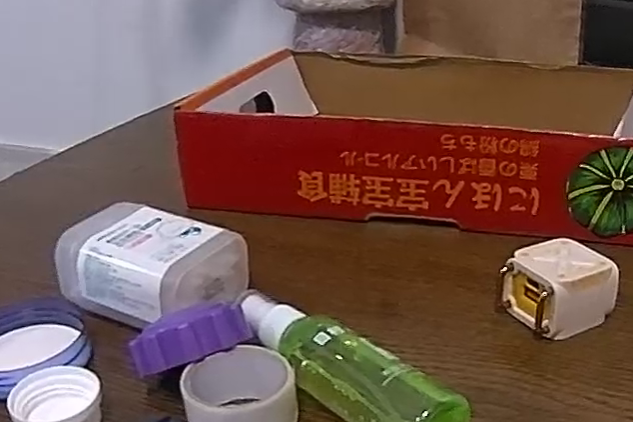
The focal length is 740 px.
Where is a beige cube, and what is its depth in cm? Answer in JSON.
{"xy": [561, 287], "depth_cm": 34.5}
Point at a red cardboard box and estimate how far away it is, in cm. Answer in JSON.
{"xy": [426, 177], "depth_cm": 46.0}
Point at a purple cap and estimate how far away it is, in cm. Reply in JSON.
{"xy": [189, 327], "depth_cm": 28.9}
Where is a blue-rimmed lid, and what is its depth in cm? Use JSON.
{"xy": [24, 342], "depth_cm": 33.1}
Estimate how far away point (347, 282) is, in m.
0.408
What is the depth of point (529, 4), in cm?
73.2
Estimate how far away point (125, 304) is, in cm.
33.9
